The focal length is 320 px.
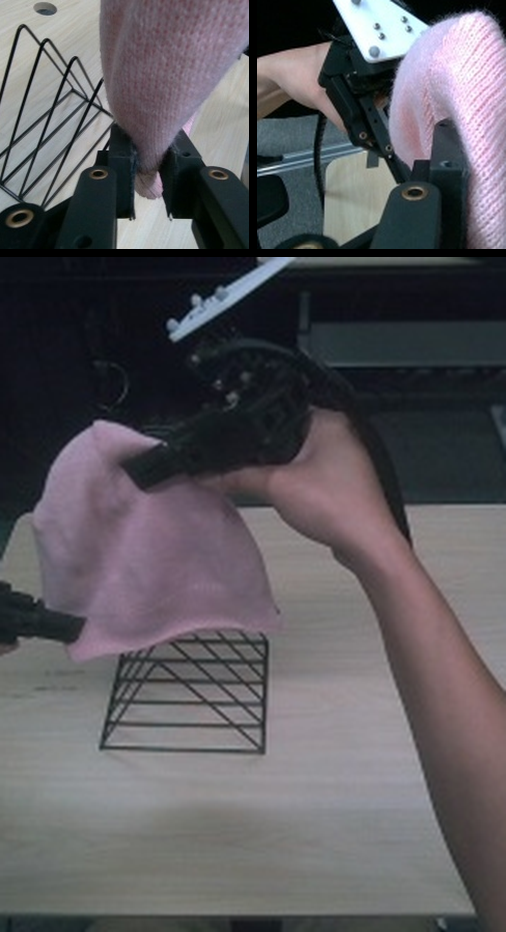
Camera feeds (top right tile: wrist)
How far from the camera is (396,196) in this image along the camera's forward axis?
69mm

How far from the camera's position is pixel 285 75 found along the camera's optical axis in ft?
1.002

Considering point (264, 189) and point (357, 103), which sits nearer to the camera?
point (357, 103)

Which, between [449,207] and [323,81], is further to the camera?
[323,81]

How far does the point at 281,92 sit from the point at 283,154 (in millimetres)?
1242

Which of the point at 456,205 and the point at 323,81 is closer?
the point at 456,205

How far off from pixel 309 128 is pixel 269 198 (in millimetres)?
1079

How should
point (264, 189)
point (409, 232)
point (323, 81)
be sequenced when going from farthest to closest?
point (264, 189), point (323, 81), point (409, 232)

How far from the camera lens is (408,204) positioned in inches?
2.59

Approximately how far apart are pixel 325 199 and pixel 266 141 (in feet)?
3.761

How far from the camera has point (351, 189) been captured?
550 millimetres

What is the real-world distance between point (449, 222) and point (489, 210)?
1.0 centimetres

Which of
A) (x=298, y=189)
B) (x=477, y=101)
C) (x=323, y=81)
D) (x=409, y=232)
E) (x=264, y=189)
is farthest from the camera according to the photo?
(x=298, y=189)

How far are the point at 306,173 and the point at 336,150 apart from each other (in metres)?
0.175

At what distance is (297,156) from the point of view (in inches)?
59.20

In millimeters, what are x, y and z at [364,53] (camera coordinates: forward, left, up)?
(206, 10, 45)

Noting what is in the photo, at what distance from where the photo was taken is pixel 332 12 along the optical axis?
38.19 inches

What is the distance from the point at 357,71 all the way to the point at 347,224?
33.8 cm

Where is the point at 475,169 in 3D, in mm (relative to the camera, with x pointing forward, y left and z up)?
(78, -24, -11)

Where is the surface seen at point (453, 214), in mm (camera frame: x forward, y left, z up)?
(76, -18, -22)

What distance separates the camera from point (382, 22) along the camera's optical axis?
0.689 ft

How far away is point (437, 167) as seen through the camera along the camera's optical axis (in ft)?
0.244

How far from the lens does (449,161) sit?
7.6 cm
